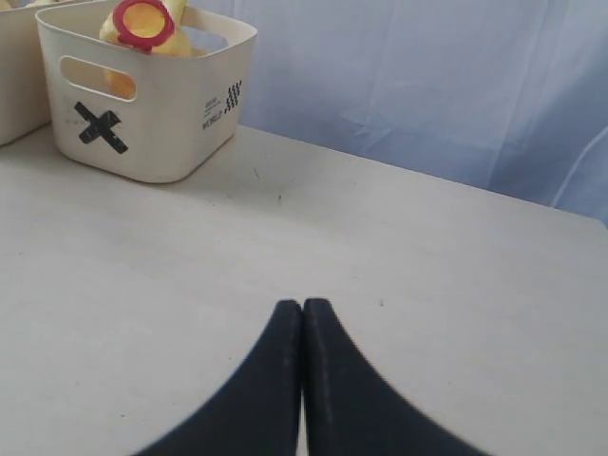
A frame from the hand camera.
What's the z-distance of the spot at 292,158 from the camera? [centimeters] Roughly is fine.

64 cm.

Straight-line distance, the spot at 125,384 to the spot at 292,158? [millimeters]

394 mm.

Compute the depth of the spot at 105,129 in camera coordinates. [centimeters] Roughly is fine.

47 cm.

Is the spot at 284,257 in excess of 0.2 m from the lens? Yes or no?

Yes.

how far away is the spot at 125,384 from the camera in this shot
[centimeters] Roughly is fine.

30 cm.

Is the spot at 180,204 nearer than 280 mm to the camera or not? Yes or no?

No.

